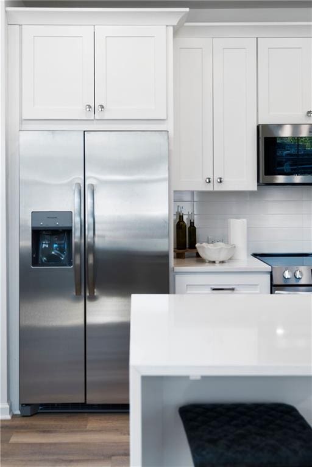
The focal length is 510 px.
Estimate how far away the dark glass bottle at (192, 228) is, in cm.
362.9
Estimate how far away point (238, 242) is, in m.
3.395
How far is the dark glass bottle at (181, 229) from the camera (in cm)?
360.2
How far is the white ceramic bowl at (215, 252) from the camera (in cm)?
322.5
